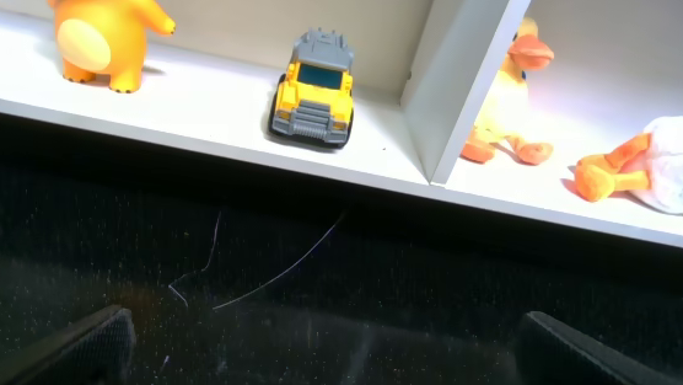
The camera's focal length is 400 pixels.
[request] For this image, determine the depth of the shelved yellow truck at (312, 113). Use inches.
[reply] About 11.0 in.
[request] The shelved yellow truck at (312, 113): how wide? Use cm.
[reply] About 5.4 cm.
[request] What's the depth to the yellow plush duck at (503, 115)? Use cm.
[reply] About 34.4 cm.
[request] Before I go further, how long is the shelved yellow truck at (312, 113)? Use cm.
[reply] About 8.2 cm.
